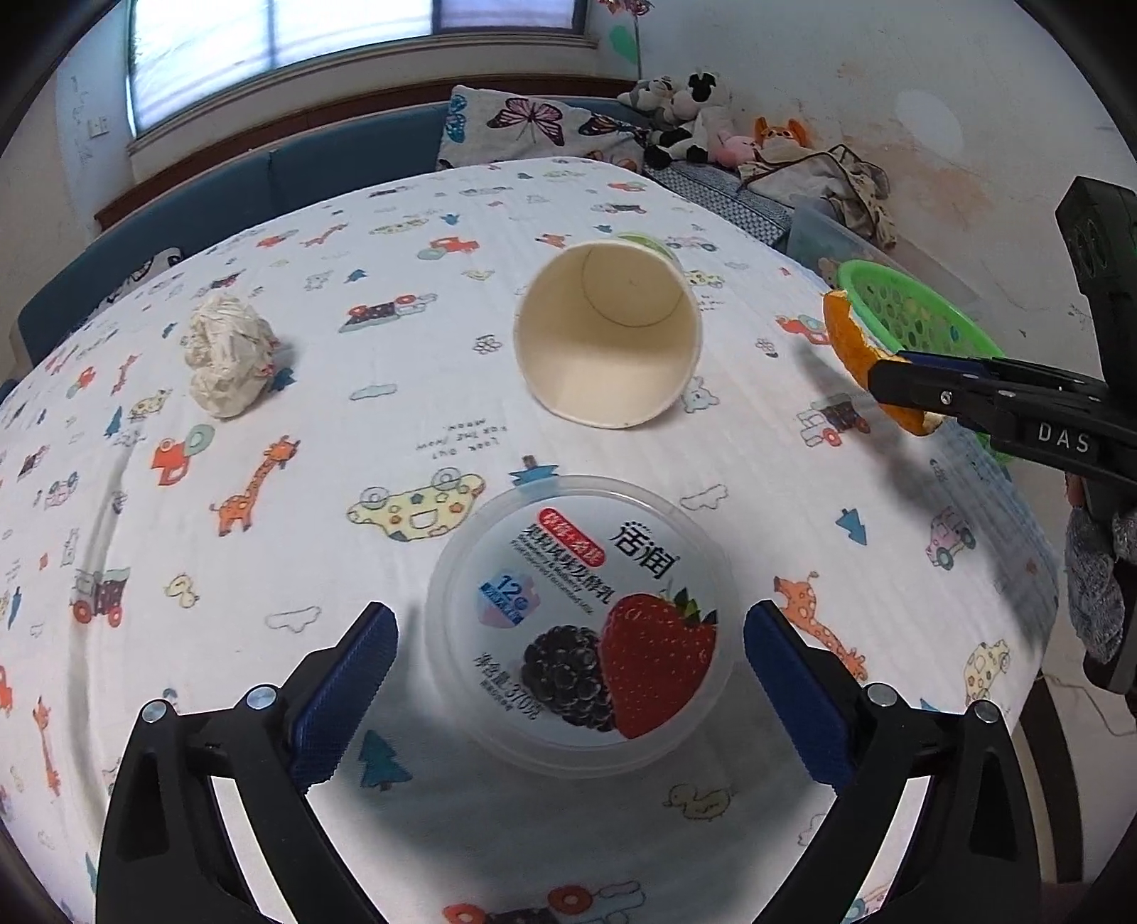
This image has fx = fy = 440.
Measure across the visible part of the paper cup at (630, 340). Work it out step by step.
Real span ≈ 6.6 cm
Endpoints: (519, 305), (698, 362)
Span in the image = sqrt((698 - 519)^2 + (362 - 305)^2) = 188 px
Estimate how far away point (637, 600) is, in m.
0.116
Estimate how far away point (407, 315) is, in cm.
21.9
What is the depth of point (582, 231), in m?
0.302
